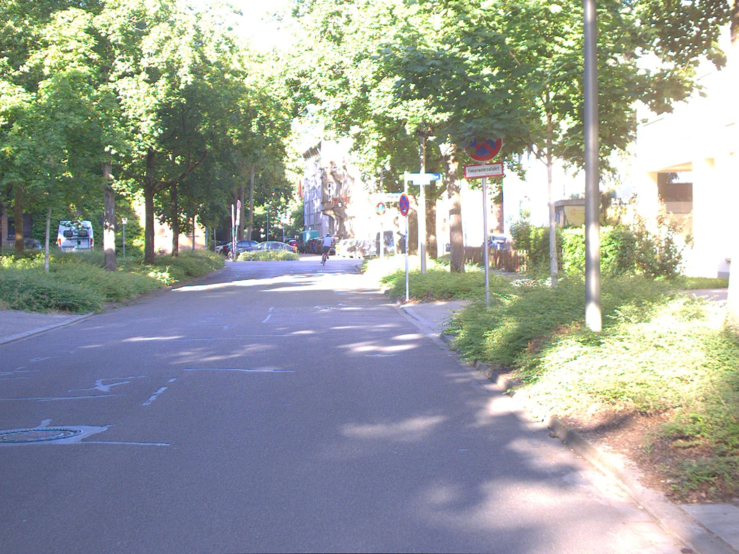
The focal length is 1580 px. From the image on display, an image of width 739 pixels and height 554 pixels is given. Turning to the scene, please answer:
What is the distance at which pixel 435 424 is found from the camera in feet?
43.3

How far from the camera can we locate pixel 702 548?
26.3 ft

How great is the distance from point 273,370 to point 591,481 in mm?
8922

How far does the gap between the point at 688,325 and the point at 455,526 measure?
24.4 feet

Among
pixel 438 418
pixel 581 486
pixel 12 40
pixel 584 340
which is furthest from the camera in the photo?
pixel 12 40

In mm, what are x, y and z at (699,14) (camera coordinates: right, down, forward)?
(3617, -2855, 17372)

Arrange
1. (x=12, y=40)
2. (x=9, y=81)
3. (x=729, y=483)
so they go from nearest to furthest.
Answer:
(x=729, y=483)
(x=9, y=81)
(x=12, y=40)

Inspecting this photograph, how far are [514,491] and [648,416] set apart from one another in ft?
7.70

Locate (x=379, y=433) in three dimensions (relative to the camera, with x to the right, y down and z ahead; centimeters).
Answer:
(8, 125, 1265)

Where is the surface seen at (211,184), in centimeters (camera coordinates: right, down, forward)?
(-701, -409, 7013)

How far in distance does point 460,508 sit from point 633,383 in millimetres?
3561

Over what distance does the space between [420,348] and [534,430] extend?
369 inches

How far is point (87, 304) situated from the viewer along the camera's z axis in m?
35.4

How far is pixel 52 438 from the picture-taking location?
12.4 metres

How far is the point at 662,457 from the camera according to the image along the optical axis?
1026 centimetres

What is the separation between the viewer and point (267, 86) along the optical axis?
190 ft

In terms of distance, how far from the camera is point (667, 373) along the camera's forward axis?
12745 millimetres

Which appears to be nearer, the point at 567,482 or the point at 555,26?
the point at 567,482

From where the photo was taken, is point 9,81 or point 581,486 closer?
point 581,486

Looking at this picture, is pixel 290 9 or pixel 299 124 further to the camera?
pixel 299 124

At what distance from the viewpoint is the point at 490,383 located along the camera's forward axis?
16959 mm

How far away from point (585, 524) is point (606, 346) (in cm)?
577

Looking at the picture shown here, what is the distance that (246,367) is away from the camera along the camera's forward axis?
741 inches
